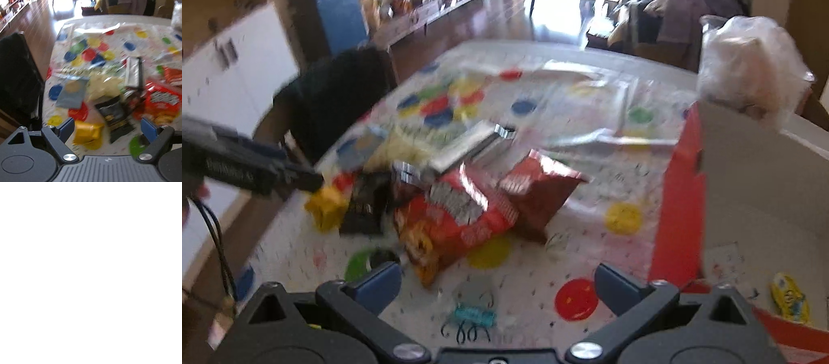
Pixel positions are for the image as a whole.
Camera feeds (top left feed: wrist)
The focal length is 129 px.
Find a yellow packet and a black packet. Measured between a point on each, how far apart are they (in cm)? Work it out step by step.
Yellow packet: at (88, 133), depth ≈ 21.5 cm
Black packet: at (116, 116), depth ≈ 23.2 cm
Offset in the image plane ≈ 5.6 cm
Depth offset = 23.2 - 21.5 = 1.7 cm
Straight-line distance = √(offset in the image plane² + depth offset²) = √(5.6² + 1.7²) = 5.9 cm
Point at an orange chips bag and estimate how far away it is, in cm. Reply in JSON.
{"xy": [162, 99], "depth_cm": 24.8}
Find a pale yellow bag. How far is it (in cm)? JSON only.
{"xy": [104, 85], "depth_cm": 26.2}
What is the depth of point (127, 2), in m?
1.56
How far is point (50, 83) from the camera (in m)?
0.30
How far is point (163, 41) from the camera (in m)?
0.45
